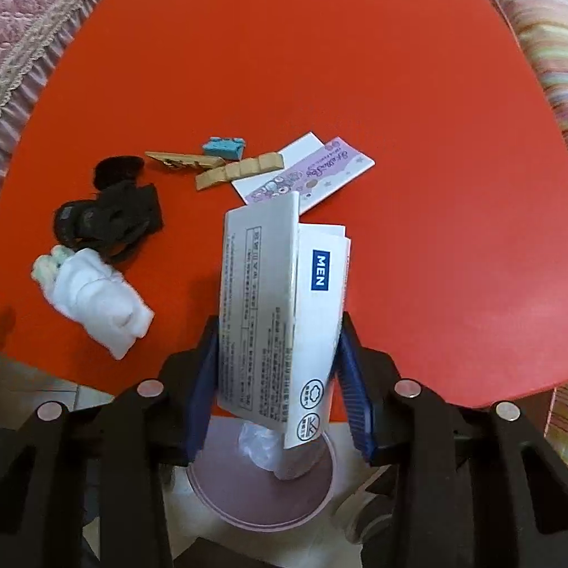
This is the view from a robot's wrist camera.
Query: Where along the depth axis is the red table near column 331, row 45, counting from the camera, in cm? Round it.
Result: 25 centimeters
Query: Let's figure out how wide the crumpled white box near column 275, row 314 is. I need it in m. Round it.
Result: 0.04 meters
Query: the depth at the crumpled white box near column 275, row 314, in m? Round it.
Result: 0.09 meters
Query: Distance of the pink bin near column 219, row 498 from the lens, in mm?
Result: 397 millimeters
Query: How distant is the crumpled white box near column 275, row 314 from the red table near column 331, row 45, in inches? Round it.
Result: 10 inches
